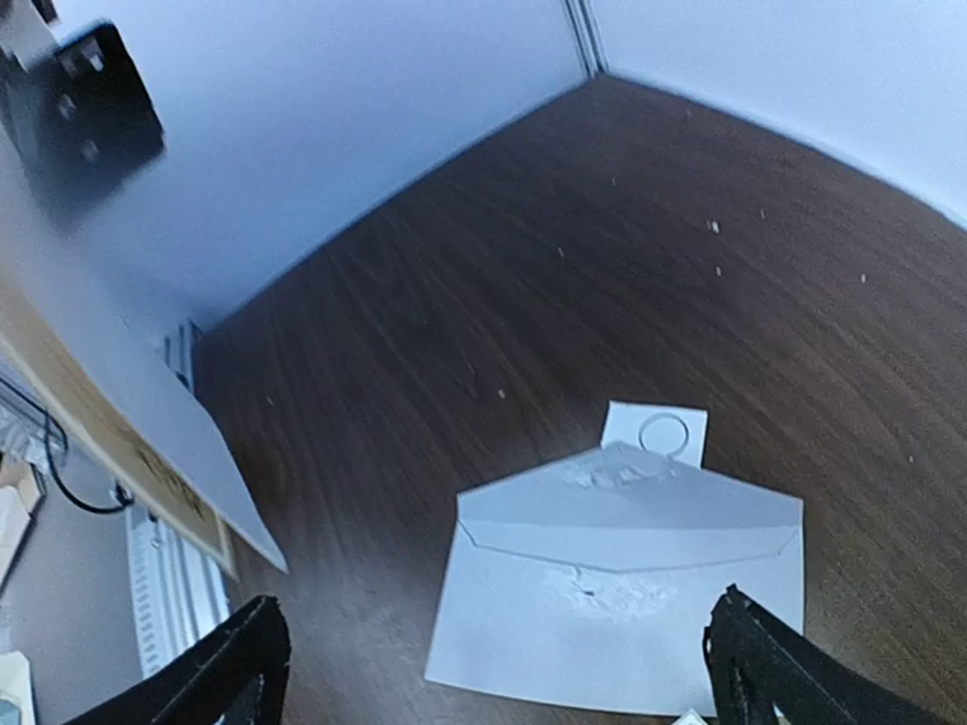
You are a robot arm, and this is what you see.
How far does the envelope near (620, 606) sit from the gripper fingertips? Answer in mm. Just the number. 209
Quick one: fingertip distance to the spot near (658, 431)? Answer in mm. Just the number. 256
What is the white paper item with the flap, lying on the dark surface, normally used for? It's an envelope, normally used to hold and send letters or documents.
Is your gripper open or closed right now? It's open.
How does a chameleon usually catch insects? It shoots out its long, sticky tongue to grab them.
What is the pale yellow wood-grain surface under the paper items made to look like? It's dark brown wood, not pale yellow.
